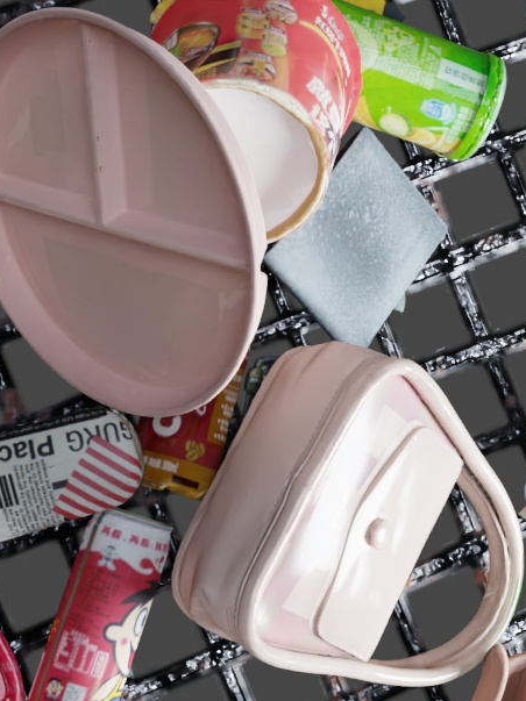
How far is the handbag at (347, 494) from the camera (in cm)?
67.0
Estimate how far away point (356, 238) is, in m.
0.680
